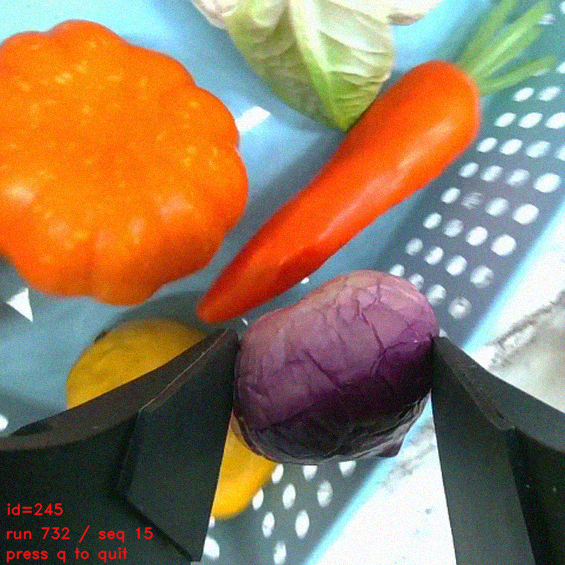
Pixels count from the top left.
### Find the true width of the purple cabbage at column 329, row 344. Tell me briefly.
It measures about 5.7 centimeters.

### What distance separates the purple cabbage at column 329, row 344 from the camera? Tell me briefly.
Somewhere near 12.6 centimeters.

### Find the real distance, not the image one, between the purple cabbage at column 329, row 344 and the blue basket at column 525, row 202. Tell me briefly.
Roughly 10.3 centimeters in a straight line.

